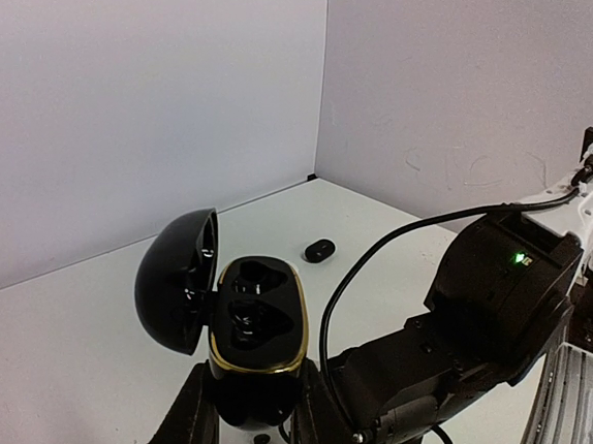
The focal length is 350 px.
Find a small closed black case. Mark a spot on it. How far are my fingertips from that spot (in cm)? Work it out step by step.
Where the fingertips would meet: at (251, 378), depth ≈ 9.3 cm
Small closed black case: at (321, 250), depth ≈ 62.8 cm
Forward = object depth - fingertip depth = 62.8 - 9.3 = 53.5 cm
Right of the fingertips ≈ 12.6 cm
Down from the fingertips ≈ 4.4 cm
Distance = sqrt(forward^2 + right^2 + down^2) = sqrt(53.5^2 + 12.6^2 + 4.4^2) = 55.1 cm
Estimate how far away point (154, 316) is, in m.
0.090
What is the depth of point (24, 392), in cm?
32.5
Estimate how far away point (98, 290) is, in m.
0.524
